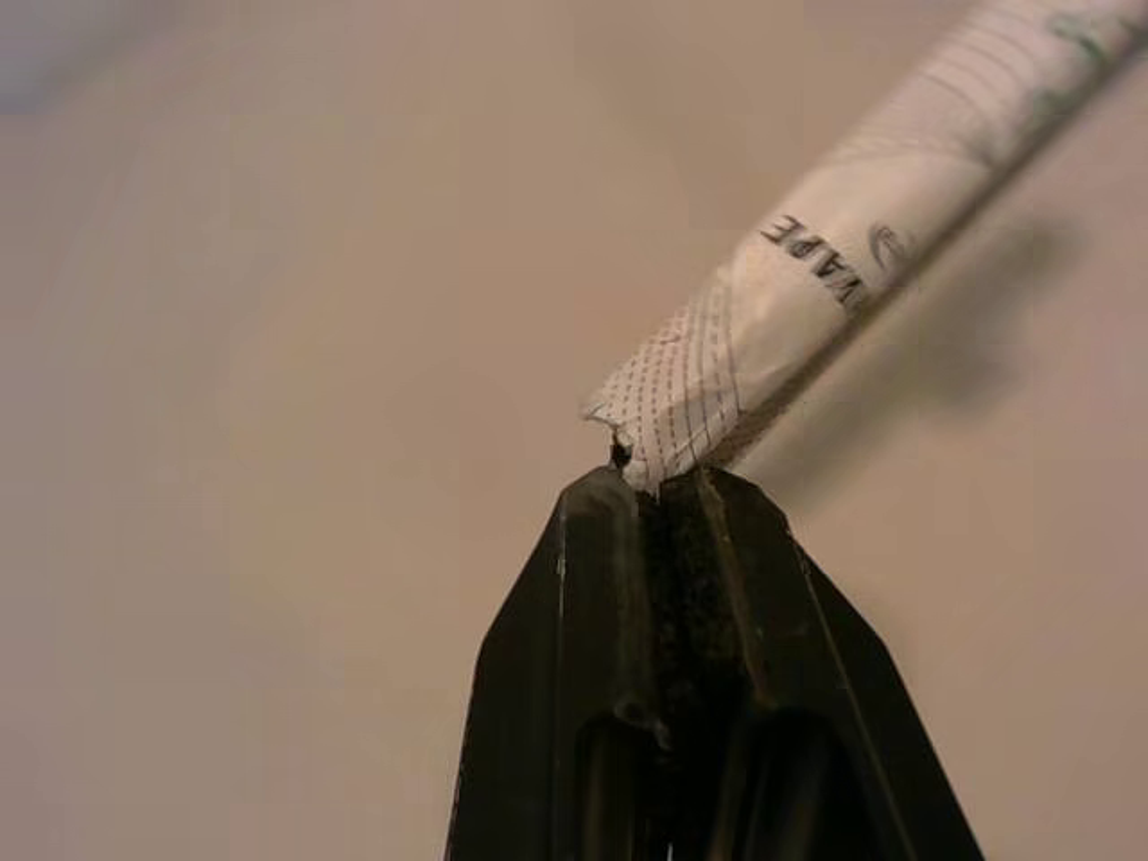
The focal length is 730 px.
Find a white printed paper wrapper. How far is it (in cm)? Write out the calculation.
Location: (1023, 61)
Edges: (816, 168), (910, 262)
Size in the image = sqrt((910 - 816)^2 + (262 - 168)^2) = 133 px
Real size ≈ 1.7 cm
Distance from the camera = focal length * real size / size in the image = 730 * 1.7 / 133 = 9.3 cm
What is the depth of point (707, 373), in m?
0.090
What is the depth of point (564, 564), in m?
0.070
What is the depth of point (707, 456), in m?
0.090
